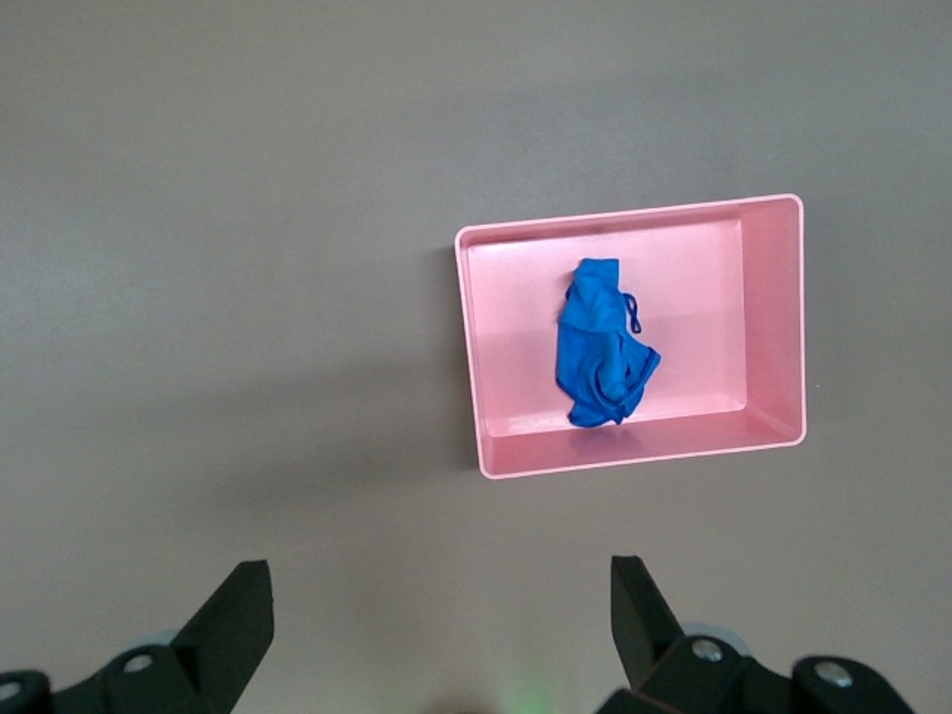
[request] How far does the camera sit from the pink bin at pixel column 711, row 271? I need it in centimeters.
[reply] 63.0 centimeters
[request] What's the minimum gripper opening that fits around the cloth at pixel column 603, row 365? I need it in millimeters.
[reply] 90 millimeters
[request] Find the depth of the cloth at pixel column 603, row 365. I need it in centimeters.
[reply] 59.5 centimeters
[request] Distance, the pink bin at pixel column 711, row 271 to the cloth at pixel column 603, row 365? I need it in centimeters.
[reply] 16.7 centimeters
